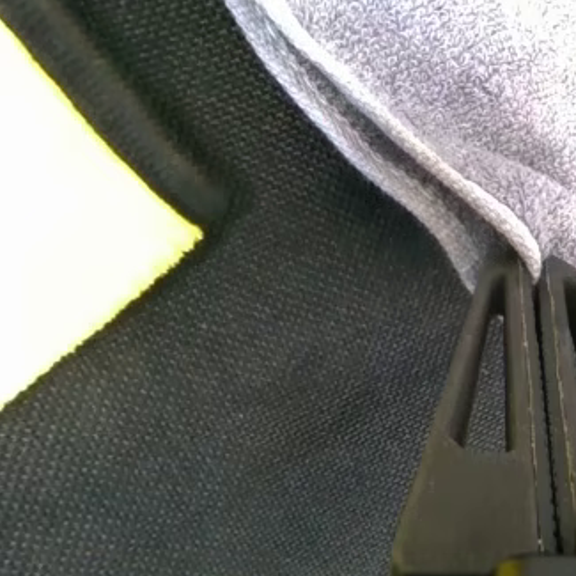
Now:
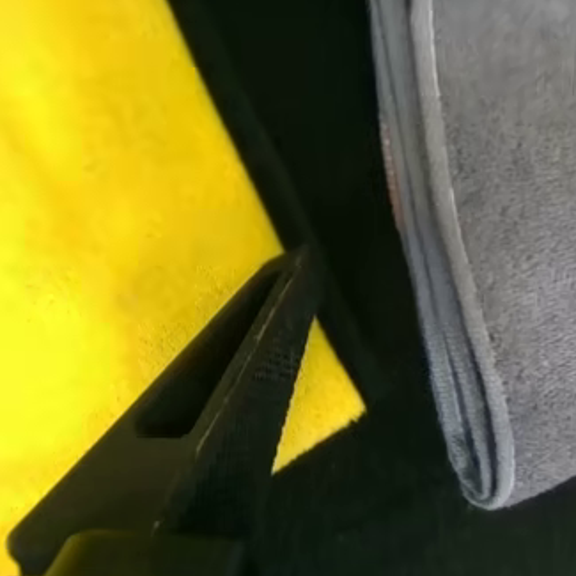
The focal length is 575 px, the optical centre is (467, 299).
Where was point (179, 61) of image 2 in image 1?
out of view
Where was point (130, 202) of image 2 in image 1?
out of view
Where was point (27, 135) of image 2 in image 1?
out of view
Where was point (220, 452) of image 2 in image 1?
on the gripper
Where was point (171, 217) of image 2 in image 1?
out of view
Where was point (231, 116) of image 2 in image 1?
out of view
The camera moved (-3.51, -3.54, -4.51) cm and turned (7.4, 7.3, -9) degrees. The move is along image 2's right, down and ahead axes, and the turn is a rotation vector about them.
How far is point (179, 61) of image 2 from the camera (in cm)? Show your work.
In image 1: out of view, so can't triangulate
Estimated depth ≈ 12.1 cm
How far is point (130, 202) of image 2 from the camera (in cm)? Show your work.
In image 1: out of view, so can't triangulate
Estimated depth ≈ 12.0 cm
